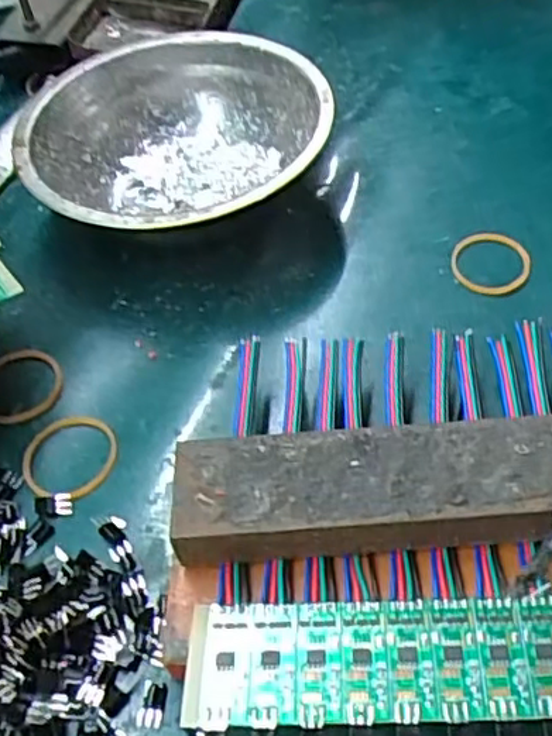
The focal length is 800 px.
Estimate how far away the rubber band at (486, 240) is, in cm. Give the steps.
Opposite edges: (450, 264), (532, 264)
Real size ≈ 3.3 cm
Apparent size = 532 - 450 = 82 px
Distance = focal length · real size / apparent size = 800 · 3.3 / 82 = 32.2 cm
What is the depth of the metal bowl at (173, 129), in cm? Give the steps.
Opposite edges: (13, 165), (333, 93)
Real size ≈ 14.0 cm
Apparent size = √((333 - 13)² + (165 - 93)²) = 328 px
Distance = focal length · real size / apparent size = 800 · 14.0 / 328 = 34.1 cm
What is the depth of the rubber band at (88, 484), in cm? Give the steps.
Opposite edges: (22, 458), (118, 458)
Real size ≈ 3.3 cm
Apparent size = 118 - 22 = 96 px
Distance = focal length · real size / apparent size = 800 · 3.3 / 96 = 27.5 cm
